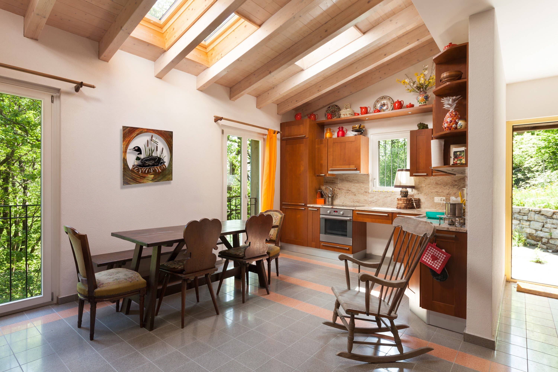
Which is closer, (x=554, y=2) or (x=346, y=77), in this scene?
(x=554, y=2)

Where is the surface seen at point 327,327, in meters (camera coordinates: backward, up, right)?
(-2.66, -1.26, 0.43)

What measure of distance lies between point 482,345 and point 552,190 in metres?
2.69

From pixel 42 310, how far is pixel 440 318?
3812 mm

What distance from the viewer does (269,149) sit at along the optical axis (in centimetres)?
547

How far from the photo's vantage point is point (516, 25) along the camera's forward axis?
2.65 metres

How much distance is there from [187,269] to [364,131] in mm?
4031

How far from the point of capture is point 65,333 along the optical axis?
2504 mm

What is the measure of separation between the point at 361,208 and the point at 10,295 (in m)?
4.47

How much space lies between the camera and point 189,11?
10.6ft

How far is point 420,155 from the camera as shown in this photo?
444cm

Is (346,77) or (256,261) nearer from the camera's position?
(256,261)

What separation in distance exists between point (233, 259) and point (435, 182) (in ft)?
11.0

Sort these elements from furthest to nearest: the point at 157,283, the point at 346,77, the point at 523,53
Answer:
the point at 346,77, the point at 523,53, the point at 157,283

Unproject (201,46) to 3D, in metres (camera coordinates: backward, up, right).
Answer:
(-4.07, 1.90, -1.06)

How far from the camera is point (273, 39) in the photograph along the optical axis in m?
3.85

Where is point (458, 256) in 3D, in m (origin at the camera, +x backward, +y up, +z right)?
(-2.57, -0.60, 1.54)

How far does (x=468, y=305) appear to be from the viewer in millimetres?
2436

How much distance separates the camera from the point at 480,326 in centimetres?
238

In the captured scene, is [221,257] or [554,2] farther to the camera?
[221,257]

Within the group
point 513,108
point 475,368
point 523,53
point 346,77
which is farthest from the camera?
point 346,77

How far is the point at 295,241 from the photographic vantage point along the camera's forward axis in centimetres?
564

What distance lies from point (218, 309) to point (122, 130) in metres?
2.35
